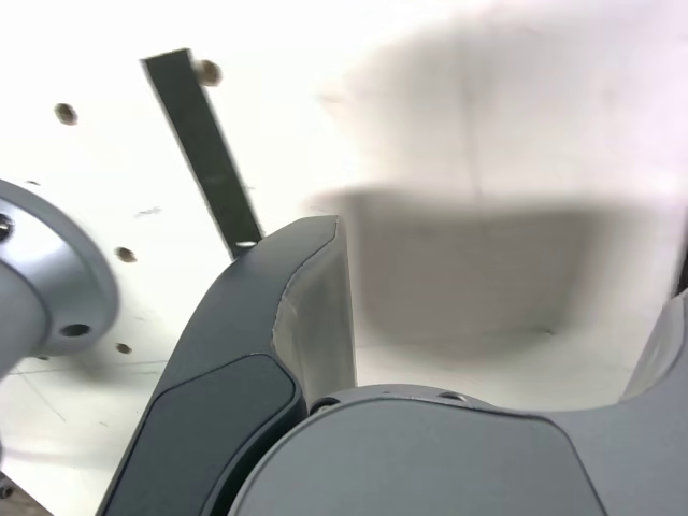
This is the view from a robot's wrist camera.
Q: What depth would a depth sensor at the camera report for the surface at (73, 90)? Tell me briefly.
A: Estimated at 15.9cm.
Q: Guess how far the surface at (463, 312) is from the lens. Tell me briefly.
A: 19.9cm.
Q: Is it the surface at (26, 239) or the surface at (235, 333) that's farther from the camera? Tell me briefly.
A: The surface at (26, 239), it's more distant.
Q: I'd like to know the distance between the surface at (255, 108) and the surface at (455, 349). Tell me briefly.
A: Close to 14.8cm.
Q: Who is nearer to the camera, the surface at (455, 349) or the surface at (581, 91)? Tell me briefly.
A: The surface at (581, 91) is closer.
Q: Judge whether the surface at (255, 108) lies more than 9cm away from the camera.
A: Yep.
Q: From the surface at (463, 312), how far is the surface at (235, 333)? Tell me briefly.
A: They're about 14.4cm apart.
